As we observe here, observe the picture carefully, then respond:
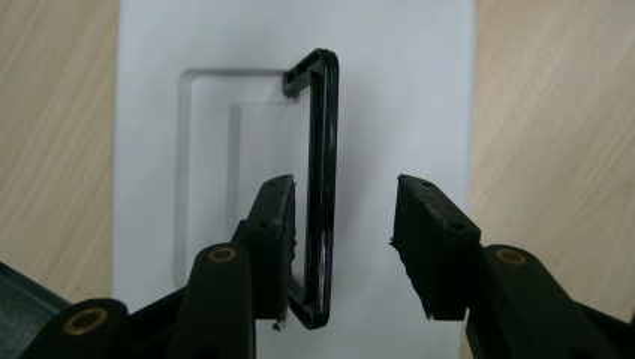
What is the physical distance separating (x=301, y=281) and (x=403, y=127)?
8.6 cm

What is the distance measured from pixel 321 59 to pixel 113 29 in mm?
143

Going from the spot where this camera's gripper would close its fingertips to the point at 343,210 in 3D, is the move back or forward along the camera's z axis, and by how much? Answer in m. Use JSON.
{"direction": "forward", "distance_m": 0.046}

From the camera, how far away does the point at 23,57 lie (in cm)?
18.8

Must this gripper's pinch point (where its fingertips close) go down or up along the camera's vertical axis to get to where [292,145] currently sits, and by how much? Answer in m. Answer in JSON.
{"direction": "up", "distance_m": 0.024}

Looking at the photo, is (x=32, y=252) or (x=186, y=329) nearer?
(x=186, y=329)

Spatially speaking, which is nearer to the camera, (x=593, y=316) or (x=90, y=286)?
(x=593, y=316)

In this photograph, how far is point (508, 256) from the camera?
2.74 inches

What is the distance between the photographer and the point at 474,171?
178 mm

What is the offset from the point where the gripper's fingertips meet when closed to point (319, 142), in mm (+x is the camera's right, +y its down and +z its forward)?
(-9, -21, 4)

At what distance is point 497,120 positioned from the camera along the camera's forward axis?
0.177 meters

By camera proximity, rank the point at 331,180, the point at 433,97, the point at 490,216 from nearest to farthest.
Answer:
the point at 331,180 → the point at 433,97 → the point at 490,216

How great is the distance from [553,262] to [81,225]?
269mm

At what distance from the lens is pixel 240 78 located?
0.527 ft

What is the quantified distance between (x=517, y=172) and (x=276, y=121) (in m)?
0.133

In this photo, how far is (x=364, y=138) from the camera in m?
0.158

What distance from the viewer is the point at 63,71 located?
0.187m

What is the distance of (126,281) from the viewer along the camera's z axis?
163 mm

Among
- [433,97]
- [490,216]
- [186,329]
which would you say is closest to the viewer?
[186,329]

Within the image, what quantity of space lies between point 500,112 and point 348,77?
0.291 ft

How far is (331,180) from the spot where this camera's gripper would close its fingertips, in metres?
0.009

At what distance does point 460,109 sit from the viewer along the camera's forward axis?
0.155m

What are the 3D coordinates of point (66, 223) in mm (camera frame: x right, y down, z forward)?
(-147, 26, 189)

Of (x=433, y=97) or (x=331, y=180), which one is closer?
(x=331, y=180)

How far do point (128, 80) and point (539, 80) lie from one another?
0.706ft

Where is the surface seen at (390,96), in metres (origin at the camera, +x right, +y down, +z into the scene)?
(0.035, -0.040, 0.156)

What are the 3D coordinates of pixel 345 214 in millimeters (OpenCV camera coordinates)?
(13, 17, 160)
